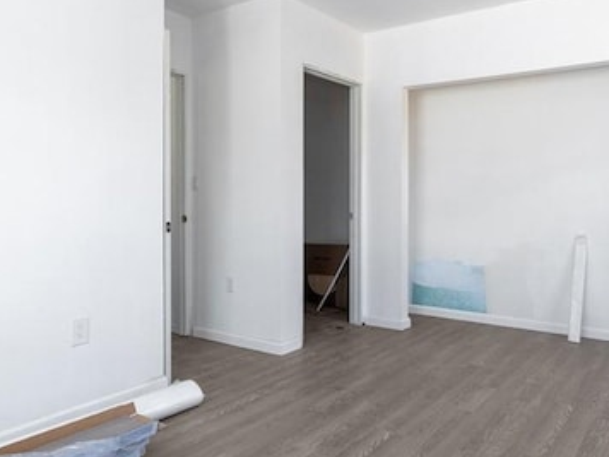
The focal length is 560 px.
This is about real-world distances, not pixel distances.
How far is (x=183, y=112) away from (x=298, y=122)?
0.98 metres

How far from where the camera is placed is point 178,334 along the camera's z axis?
14.9 feet

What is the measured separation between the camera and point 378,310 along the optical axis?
5113 millimetres

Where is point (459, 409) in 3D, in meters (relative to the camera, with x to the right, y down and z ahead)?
(0.81, 0.96, 3.16)

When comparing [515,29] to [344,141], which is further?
[344,141]

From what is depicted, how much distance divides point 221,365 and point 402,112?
2649mm

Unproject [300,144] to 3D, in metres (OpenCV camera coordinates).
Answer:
(-0.04, -0.64, 4.23)

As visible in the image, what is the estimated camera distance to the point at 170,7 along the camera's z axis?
415 cm

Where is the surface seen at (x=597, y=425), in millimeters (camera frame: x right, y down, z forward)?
(1433, 964, 3023)

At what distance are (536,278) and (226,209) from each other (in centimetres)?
269

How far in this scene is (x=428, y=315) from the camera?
5463mm

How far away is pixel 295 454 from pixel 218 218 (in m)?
2.18

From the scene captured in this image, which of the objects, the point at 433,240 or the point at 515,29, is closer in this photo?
the point at 515,29

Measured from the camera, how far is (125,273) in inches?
116

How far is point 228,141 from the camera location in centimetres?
423

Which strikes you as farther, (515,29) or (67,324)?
(515,29)

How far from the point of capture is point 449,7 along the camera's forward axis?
440 centimetres

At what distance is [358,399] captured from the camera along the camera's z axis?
3.26 m

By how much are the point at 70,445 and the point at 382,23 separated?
13.1 ft

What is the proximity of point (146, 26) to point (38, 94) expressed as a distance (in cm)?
82

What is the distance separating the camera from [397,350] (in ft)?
14.2

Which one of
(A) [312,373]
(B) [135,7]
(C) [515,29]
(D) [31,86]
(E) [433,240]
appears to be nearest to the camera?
(D) [31,86]

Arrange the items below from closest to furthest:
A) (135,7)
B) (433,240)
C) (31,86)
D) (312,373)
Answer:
(31,86) < (135,7) < (312,373) < (433,240)
